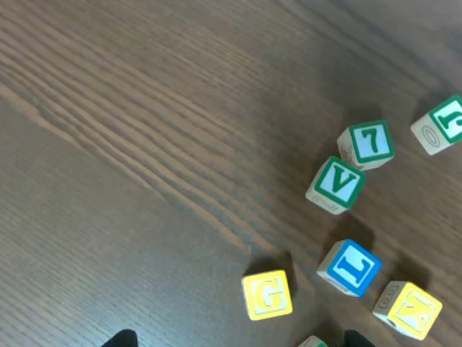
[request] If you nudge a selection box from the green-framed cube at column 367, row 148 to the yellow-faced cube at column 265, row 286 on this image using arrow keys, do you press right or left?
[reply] left
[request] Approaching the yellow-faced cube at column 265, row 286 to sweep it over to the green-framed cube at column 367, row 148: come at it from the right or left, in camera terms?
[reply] left
